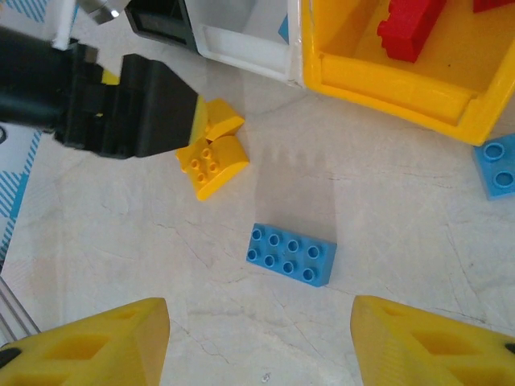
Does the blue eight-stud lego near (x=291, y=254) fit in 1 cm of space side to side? no
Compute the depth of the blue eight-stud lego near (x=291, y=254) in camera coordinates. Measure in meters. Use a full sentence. From the lens, the blue eight-stud lego near (x=291, y=254) is about 0.232 m away.
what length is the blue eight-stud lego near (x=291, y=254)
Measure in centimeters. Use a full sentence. Lengthwise, the blue eight-stud lego near (x=291, y=254) comes in at around 6.6 cm.
